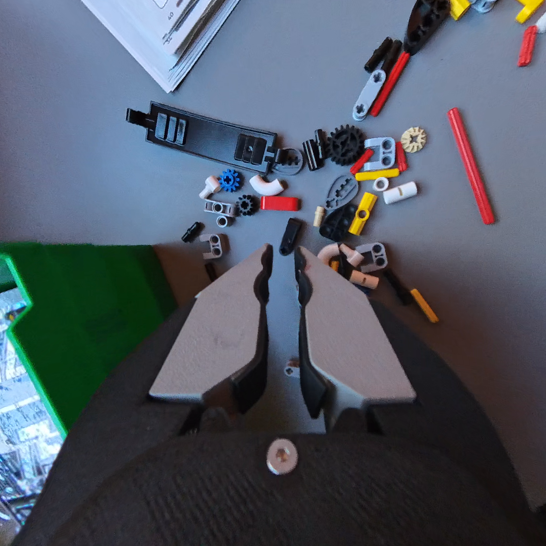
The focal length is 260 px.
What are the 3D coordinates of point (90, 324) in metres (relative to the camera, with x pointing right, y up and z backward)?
(-0.084, -0.024, -0.126)

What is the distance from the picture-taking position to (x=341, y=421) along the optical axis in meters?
0.058

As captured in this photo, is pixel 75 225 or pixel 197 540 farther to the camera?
pixel 75 225

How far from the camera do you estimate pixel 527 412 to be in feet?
0.508

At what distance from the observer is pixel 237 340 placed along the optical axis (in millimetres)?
79

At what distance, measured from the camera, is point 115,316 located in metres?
0.141

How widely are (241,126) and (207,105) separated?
0.092ft

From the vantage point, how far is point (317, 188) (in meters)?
0.160

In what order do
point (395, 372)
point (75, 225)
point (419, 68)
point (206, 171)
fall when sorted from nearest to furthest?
point (395, 372)
point (419, 68)
point (206, 171)
point (75, 225)

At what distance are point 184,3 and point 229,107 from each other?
0.054 metres

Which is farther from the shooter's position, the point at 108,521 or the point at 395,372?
the point at 395,372

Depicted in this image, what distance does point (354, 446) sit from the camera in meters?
0.051

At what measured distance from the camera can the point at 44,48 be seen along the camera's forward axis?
185mm

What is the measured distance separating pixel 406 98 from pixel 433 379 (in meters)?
0.145

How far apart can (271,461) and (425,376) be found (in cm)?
4.4

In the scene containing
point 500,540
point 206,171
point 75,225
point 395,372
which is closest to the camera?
point 500,540

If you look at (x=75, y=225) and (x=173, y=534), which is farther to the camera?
(x=75, y=225)

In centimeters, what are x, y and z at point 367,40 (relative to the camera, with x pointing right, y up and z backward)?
(5.1, 12.5, -13.8)

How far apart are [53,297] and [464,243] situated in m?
0.205

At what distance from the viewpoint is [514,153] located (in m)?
0.132

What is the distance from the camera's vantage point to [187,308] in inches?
3.62

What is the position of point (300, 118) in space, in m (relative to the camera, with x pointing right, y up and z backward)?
(0.017, 0.091, -0.155)

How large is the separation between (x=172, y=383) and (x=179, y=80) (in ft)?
0.584
